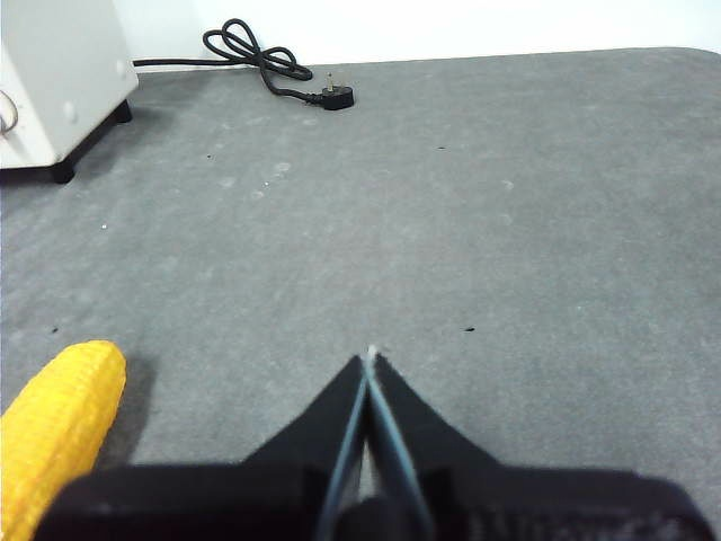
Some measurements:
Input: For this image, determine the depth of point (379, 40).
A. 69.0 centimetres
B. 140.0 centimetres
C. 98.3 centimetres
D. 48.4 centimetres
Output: A
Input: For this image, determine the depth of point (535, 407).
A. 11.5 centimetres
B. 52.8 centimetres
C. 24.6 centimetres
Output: C
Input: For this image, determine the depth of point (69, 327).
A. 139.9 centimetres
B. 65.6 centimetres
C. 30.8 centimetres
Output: C
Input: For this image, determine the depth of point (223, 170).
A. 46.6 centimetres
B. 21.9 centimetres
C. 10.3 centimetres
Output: A
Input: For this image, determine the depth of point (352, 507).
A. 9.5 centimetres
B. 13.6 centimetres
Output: A
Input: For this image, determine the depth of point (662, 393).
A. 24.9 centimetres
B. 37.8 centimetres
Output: A
